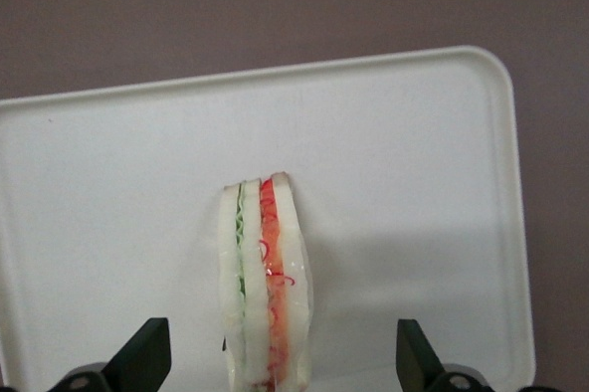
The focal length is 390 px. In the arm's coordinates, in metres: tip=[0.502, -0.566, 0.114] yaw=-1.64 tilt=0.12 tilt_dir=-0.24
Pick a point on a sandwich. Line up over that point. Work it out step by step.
Sandwich: pixel (265, 296)
Where the gripper would land: (290, 294)
Offset right in the image ~ -0.014 m
Offset up in the image ~ -0.001 m
Image right, in the arm's axes = (cos(yaw), sin(yaw)) = (cos(-1.64), sin(-1.64)) = (-0.069, -0.998)
Image up, in the arm's axes = (-sin(yaw), cos(yaw)) = (0.998, -0.069)
Move = offset right * image right + offset up * image up = -0.014 * (-0.069, -0.998) + (-0.001) * (0.998, -0.069) = (0.000, 0.014) m
New position = tip + move = (0.502, -0.566) + (0.000, 0.014) = (0.502, -0.552) m
Distance to move = sqrt(0.000**2 + 0.014**2) = 0.014 m
Lined up before moving (within 0.02 m)? 0.014 < 0.02, so yes
